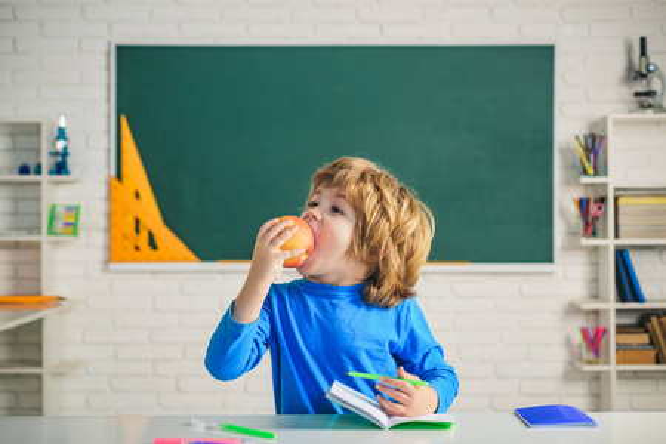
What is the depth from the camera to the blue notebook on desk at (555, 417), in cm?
118.6
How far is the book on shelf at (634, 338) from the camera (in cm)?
301.8
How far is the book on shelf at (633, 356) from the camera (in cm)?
299.8
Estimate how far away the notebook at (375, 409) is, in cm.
111.4
